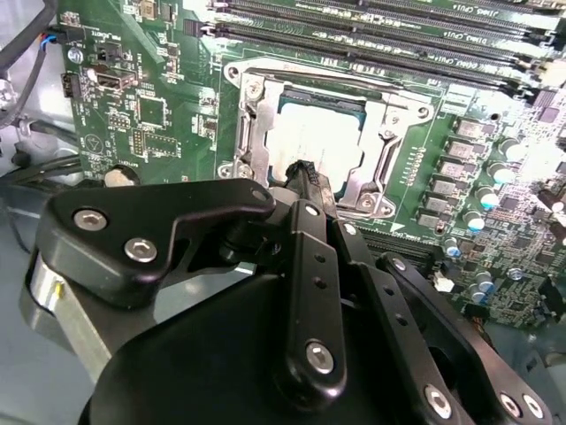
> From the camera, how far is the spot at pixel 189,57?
18 cm
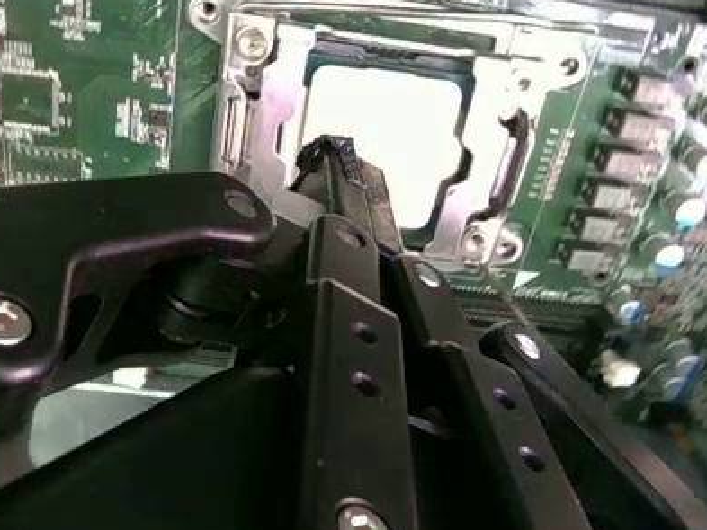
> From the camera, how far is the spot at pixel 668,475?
11 cm
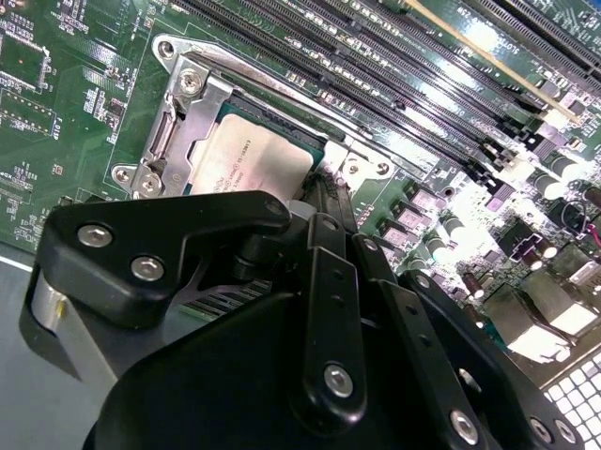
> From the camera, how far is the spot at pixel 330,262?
10 cm
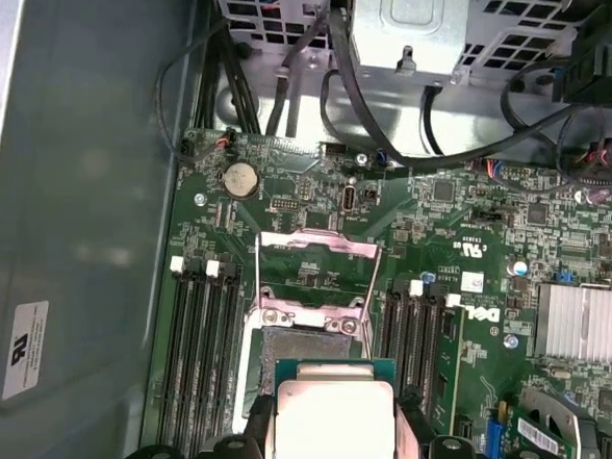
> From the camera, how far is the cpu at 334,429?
15 cm
